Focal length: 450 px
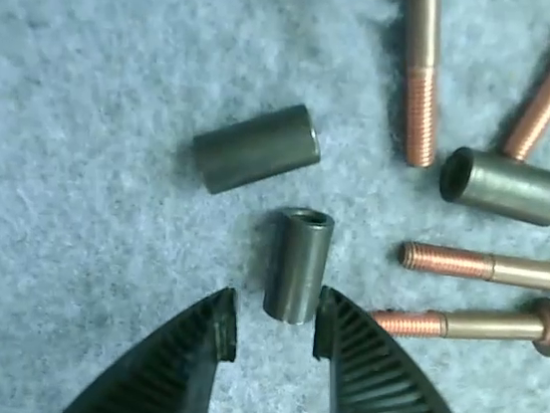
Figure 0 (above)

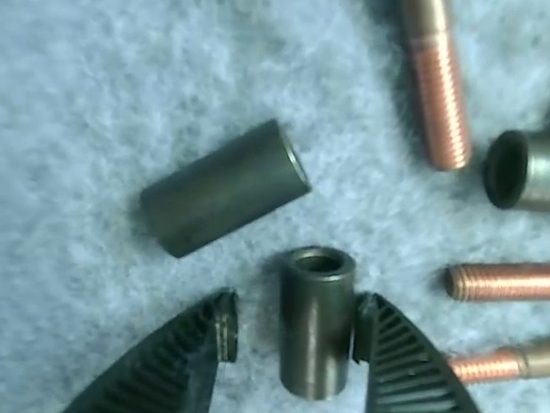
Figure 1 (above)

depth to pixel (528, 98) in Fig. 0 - 0.142 meters
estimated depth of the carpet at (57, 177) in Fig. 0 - 0.138 meters
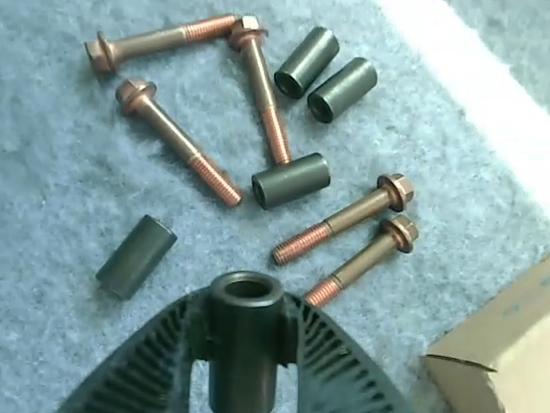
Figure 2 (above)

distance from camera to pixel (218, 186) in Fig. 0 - 0.131 meters
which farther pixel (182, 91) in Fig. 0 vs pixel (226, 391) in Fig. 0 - pixel (226, 391) in Fig. 0
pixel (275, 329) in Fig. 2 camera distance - 0.117 meters
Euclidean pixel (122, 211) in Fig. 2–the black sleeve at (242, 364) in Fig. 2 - 0.116 meters
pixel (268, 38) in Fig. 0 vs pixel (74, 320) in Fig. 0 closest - pixel (268, 38) in Fig. 0
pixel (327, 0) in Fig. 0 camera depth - 0.129 meters
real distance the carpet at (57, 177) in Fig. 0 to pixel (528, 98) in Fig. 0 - 0.147 meters
